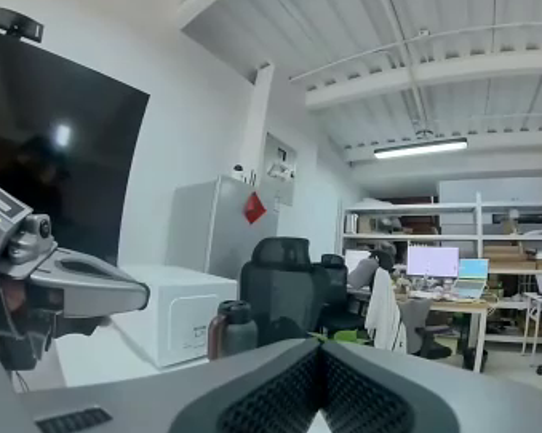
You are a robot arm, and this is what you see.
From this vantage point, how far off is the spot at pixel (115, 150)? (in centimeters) Approximately 85.1cm.
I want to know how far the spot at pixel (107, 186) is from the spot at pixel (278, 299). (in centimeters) Looks like 91.2cm.
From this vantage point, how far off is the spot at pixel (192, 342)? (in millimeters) 708mm from the camera.
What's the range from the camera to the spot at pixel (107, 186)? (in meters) Roughly 0.834m from the viewpoint.
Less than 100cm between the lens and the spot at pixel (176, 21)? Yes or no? no
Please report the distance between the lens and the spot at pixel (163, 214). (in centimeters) About 166.4cm from the camera.
